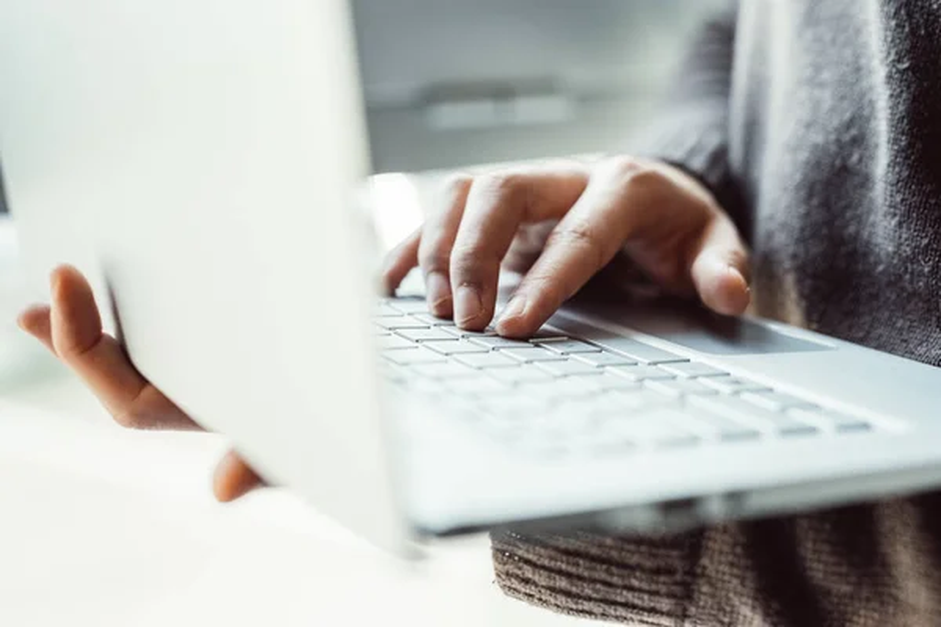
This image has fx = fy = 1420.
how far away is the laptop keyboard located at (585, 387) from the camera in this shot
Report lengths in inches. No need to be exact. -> Roughly 19 inches from the viewpoint.
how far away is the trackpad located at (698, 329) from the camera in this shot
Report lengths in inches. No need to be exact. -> Roughly 24 inches from the viewpoint.
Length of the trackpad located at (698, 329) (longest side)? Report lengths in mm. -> I make the trackpad located at (698, 329) about 114 millimeters.
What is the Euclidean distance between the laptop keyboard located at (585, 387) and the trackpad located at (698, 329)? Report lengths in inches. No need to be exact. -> They're about 6 inches apart.
